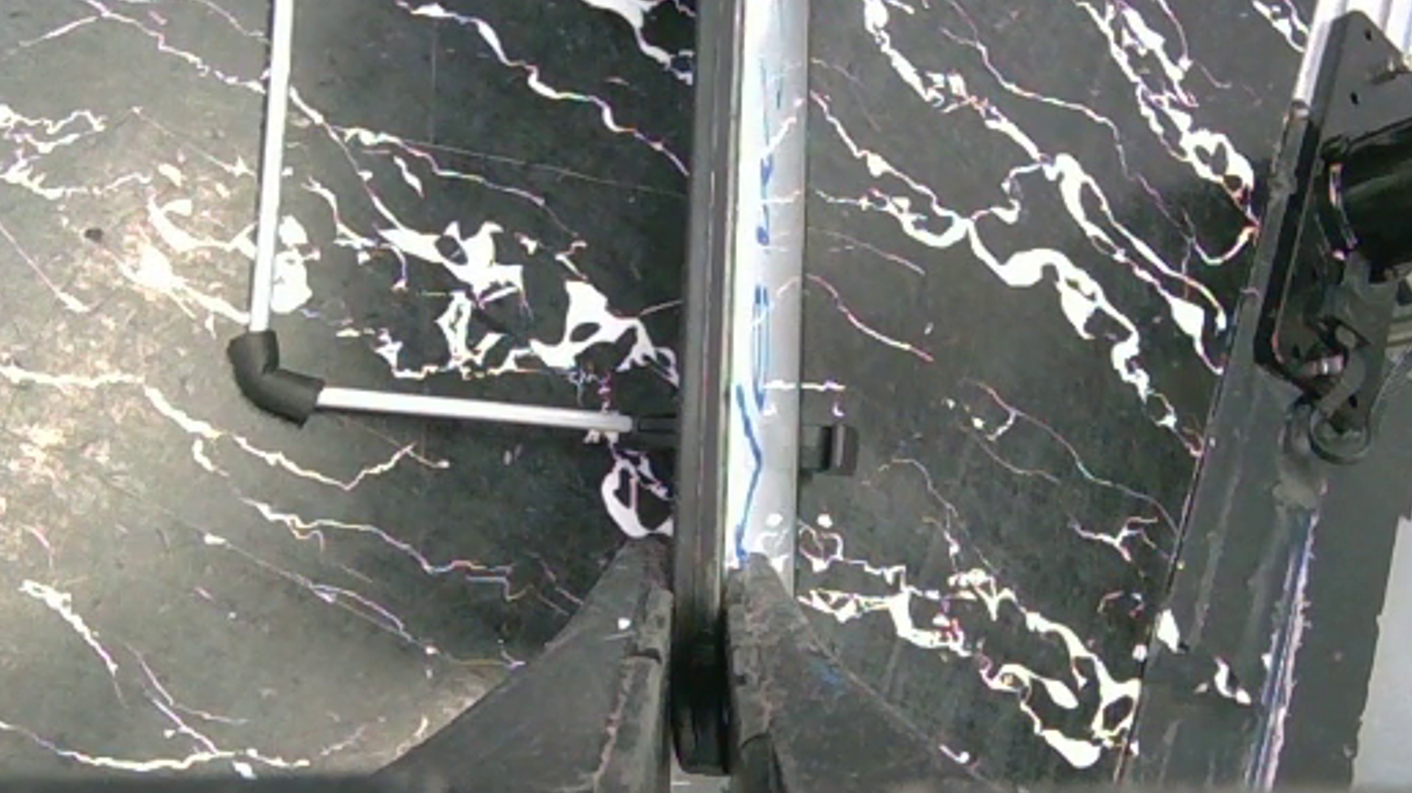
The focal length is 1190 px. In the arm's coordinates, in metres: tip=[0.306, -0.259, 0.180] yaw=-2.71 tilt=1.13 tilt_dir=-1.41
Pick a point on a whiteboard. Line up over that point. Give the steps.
Whiteboard: pixel (748, 173)
Where the gripper would land: (366, 608)
Error right in the image ≈ -0.005 m, after correcting for the viewing angle (in raw pixels, the point is right of the landing spot)
Error up in the image ≈ 0.044 m
Image right, in the arm's axes = (cos(yaw), sin(yaw)) = (cos(-2.71), sin(-2.71)) = (-0.908, -0.418)
Image up, in the arm's axes = (-sin(yaw), cos(yaw)) = (0.418, -0.908)
Move = error right × image right + error up × image up = -0.005 × (-0.908, -0.418) + 0.044 × (0.418, -0.908) = (0.023, -0.038) m
Target = tip + move = (0.306, -0.259) + (0.023, -0.038) = (0.329, -0.297) m
Length of the move = √(0.023² + (-0.038)²) = 0.044 m
Lined up to begin with (within 0.02 m)? 0.044 ≥ 0.02, so no
